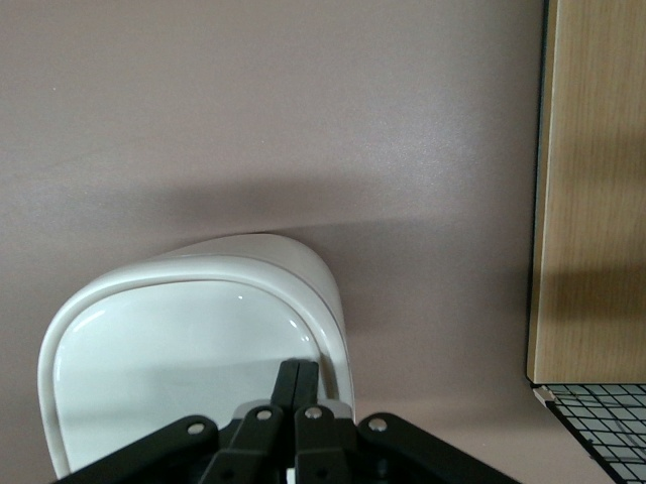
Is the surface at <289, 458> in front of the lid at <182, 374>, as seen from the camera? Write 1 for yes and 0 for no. 1
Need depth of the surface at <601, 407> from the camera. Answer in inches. It's roughly 10.0 inches from the lens.
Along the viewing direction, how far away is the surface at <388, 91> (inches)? Its depth is about 10.3 inches.
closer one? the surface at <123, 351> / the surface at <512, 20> The surface at <123, 351> is the nearer one.
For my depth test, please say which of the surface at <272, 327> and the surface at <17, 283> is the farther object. It would be the surface at <17, 283>.
